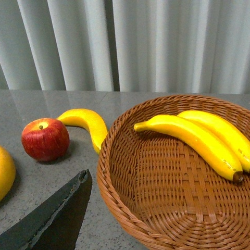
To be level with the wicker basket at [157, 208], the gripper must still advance 9.6 centimetres.
